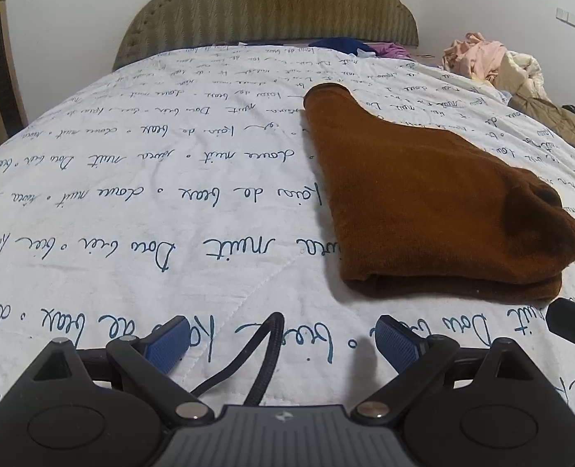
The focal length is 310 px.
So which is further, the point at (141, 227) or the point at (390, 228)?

the point at (141, 227)

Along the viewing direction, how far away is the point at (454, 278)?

178mm

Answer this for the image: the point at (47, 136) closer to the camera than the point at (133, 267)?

no

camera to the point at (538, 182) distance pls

198mm

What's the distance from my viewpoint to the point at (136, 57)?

966mm

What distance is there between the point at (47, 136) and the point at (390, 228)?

419mm

